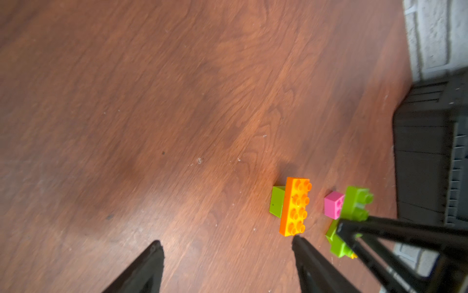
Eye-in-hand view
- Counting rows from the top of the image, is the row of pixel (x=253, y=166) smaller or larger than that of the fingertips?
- The row number is smaller for pixel (x=253, y=166).
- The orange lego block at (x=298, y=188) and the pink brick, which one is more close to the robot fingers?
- Of the orange lego block and the pink brick, the fingers are closer to the orange lego block.
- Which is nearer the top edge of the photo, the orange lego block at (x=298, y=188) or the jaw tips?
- The orange lego block at (x=298, y=188) is closer to the top edge than the jaw tips.
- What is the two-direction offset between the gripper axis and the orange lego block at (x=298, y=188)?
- The alignment correction needed for the orange lego block at (x=298, y=188) in the gripper frame is 3.0 inches to the right and 1.2 inches down.
